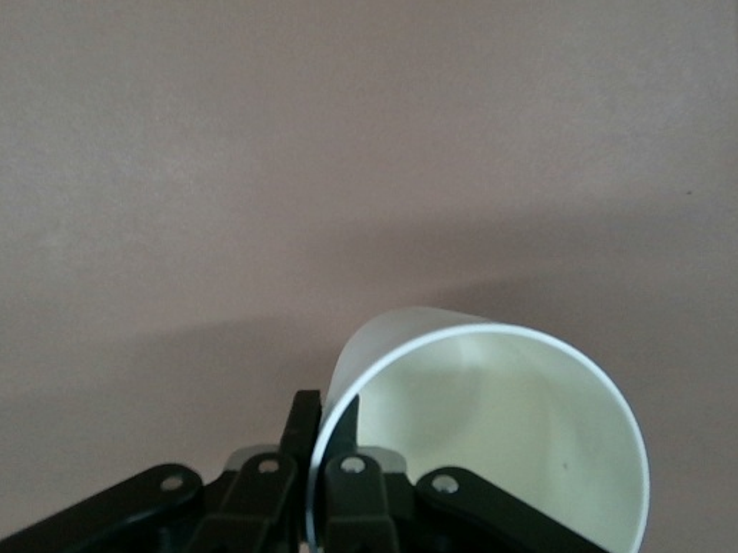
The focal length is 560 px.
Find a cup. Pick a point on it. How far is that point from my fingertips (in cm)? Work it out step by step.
Where the fingertips would meet: pixel (324, 444), depth ≈ 16.4 cm
Cup: pixel (499, 400), depth ≈ 19.4 cm
Ahead = object depth − fingertip depth = 19.4 − 16.4 = 3.0 cm
Right of the fingertips ≈ 6.0 cm
Down from the fingertips ≈ -0.4 cm
Straight-line distance = √(ahead² + right² + down²) = √(3.0² + 6.0² + (-0.4)²) = 6.7 cm
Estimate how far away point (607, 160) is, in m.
0.303
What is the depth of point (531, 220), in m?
0.300
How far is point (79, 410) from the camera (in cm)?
28.3
